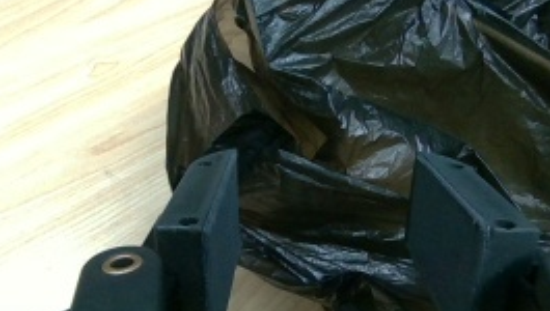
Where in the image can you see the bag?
[490, 50]

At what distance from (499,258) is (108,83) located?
0.860ft

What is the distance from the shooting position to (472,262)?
74 millimetres

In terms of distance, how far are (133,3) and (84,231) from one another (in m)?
0.193

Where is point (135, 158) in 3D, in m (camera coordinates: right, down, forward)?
(-0.077, 0.002, 0.251)

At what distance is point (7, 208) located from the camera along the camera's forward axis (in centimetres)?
22.4

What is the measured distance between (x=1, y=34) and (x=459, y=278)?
32.7 cm

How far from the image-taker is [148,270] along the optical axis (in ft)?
0.229

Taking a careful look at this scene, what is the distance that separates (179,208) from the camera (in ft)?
0.266

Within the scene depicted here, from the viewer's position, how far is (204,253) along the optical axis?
7.4cm

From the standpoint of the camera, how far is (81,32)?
0.313 meters

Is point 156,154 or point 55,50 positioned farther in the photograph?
point 55,50

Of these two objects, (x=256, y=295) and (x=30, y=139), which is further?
(x=30, y=139)

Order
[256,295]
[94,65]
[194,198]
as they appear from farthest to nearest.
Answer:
[94,65]
[256,295]
[194,198]

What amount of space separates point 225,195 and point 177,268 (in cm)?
2.0

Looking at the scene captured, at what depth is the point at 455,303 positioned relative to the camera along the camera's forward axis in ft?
0.261

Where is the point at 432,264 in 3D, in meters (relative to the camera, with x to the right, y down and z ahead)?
(0.032, 0.022, 0.089)

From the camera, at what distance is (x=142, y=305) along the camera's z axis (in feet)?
0.202
